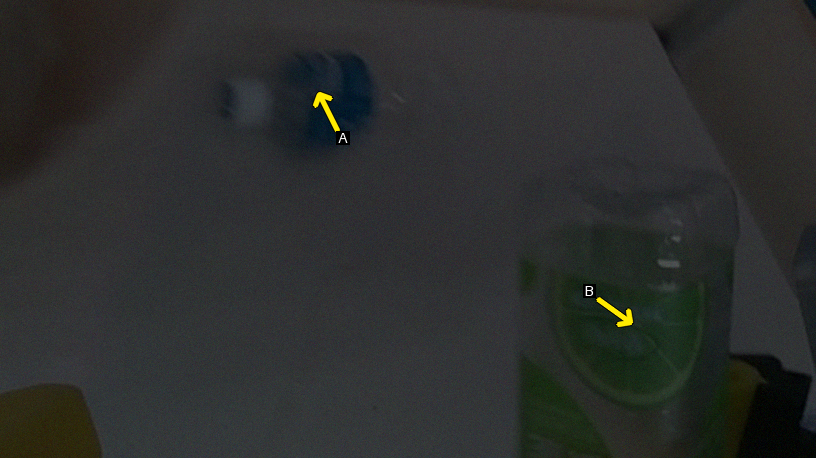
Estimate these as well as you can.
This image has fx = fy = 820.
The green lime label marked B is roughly four centimetres across.
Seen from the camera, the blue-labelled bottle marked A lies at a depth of fifty-one centimetres.
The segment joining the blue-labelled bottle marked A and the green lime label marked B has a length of thirty-two centimetres.
